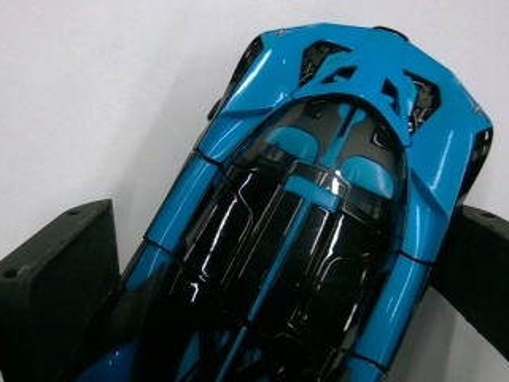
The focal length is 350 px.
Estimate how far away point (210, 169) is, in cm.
7.6
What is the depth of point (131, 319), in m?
0.070
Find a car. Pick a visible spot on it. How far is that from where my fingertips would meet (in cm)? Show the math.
Where the fingertips would meet: pixel (271, 213), depth ≈ 11.4 cm
Car: pixel (280, 266), depth ≈ 6.6 cm
Forward = object depth - fingertip depth = 6.6 - 11.4 = -4.8 cm
Right of the fingertips ≈ -0.2 cm
Down from the fingertips ≈ 0.7 cm
Distance = sqrt(forward^2 + right^2 + down^2) = sqrt((-4.8)^2 + (-0.2)^2 + 0.7^2) = 4.9 cm
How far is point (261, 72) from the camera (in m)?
0.080
